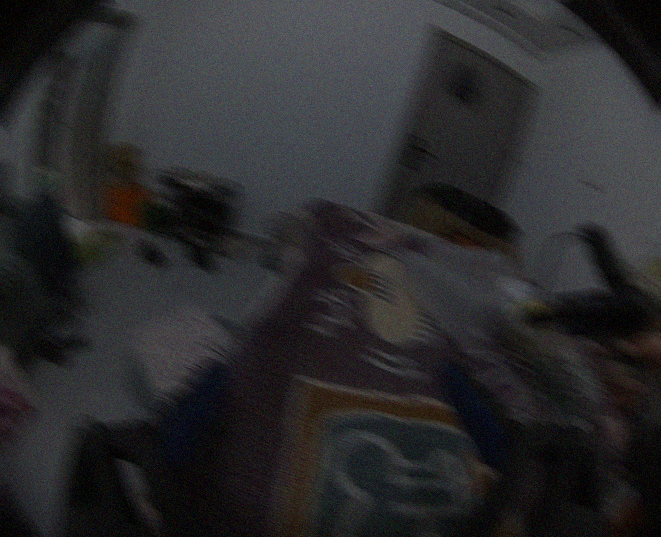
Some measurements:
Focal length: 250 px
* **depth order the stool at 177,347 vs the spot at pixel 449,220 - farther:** the spot at pixel 449,220
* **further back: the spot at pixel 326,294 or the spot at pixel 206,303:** the spot at pixel 206,303
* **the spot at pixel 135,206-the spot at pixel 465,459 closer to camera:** the spot at pixel 465,459
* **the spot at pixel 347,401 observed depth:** 17.3 cm
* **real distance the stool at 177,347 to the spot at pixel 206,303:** 83.4 cm
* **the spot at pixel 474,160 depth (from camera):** 142.8 cm
